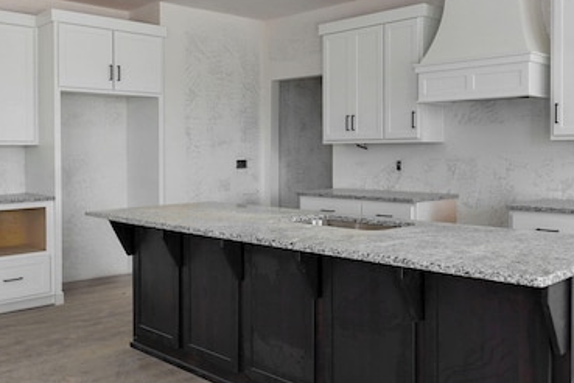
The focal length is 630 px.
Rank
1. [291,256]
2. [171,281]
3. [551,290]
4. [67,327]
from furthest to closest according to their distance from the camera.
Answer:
[67,327] → [171,281] → [291,256] → [551,290]

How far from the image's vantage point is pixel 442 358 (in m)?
2.37

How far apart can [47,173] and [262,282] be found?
2.99 m

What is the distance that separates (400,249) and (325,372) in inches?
32.4

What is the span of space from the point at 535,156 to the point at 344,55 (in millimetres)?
1907

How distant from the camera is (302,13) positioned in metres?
6.34

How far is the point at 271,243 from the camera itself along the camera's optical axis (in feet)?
8.71

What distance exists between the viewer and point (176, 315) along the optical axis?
3.69 metres

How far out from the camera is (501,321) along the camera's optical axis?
2.19 m

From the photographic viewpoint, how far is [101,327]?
4.57 metres

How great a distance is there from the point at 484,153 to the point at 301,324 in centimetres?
262

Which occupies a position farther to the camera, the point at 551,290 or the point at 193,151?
the point at 193,151

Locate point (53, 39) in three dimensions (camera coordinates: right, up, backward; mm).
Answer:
(-1888, 1236, -5186)

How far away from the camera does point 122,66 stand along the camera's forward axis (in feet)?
18.5

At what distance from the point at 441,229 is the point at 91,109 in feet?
14.1

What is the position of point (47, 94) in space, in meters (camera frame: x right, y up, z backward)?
(-1.96, 0.80, -5.28)

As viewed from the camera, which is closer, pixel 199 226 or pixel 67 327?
pixel 199 226

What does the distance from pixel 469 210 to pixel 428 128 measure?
74cm

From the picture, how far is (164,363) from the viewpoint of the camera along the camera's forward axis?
378 cm

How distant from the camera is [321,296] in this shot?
2.80 meters

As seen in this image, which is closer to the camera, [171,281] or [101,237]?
[171,281]

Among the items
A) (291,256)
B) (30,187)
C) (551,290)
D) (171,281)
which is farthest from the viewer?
(30,187)

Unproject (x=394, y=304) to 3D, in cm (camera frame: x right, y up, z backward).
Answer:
(43, -45, -251)
